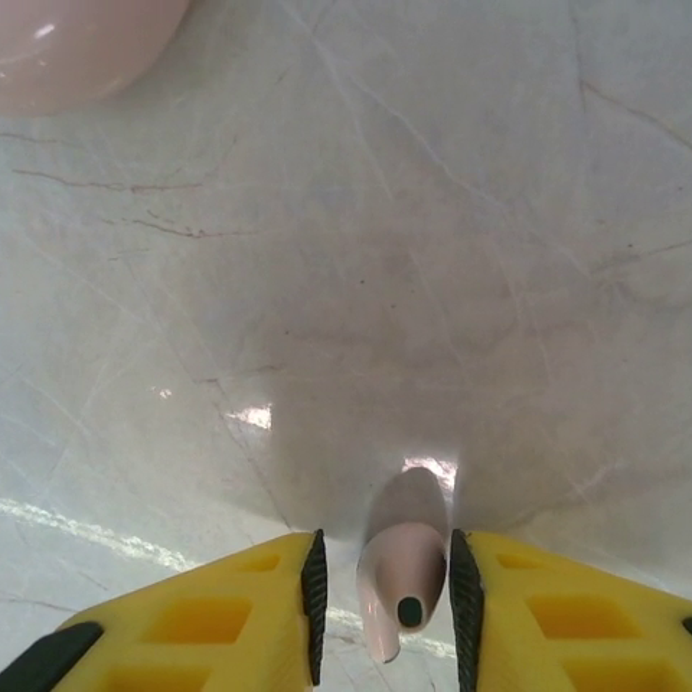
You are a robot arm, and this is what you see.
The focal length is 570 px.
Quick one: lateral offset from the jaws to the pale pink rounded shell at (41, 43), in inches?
Left by 1.4 in.

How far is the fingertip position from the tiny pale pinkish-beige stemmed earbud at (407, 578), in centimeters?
0.6 cm.

